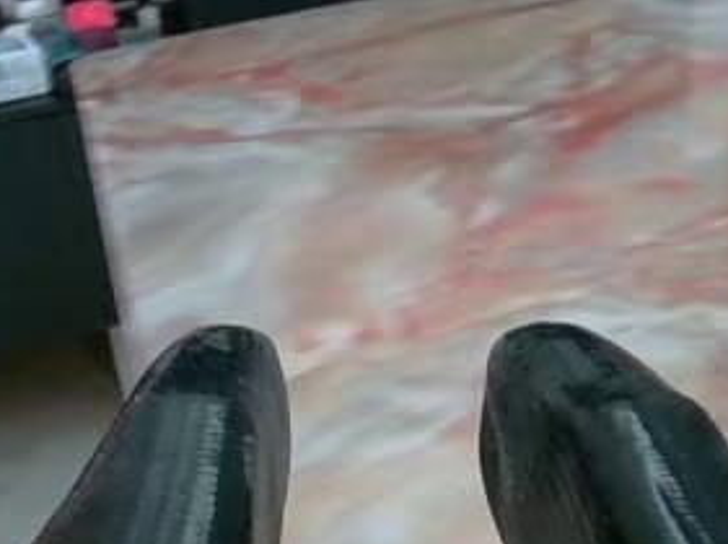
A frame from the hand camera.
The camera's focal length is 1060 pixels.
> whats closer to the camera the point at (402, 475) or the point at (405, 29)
The point at (402, 475)
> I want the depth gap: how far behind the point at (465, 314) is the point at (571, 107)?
About 20.5cm
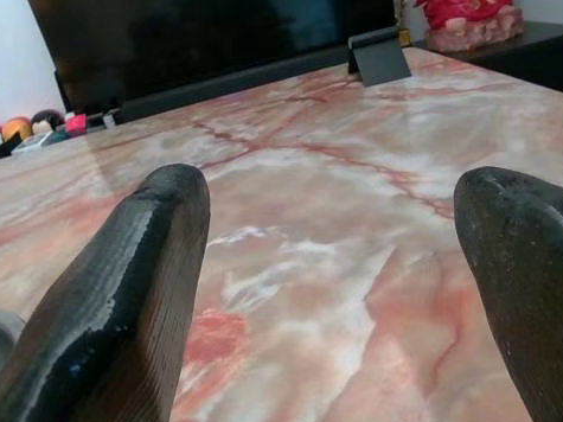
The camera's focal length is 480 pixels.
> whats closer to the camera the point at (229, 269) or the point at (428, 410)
The point at (428, 410)
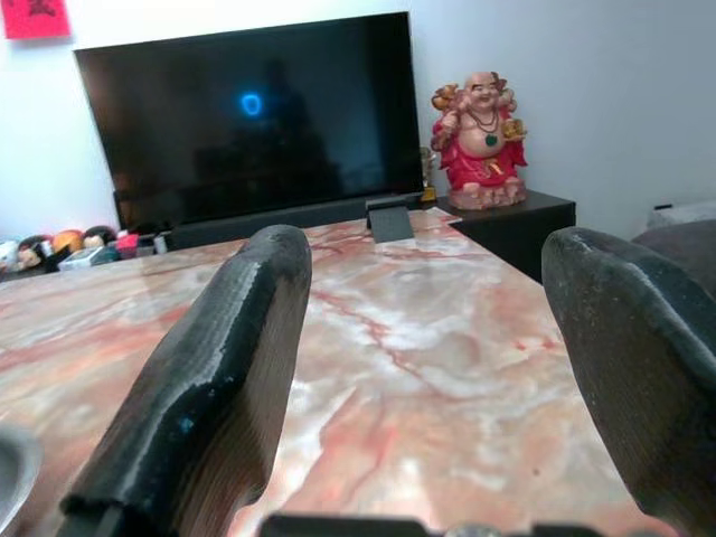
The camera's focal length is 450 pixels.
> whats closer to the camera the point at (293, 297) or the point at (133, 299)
The point at (293, 297)
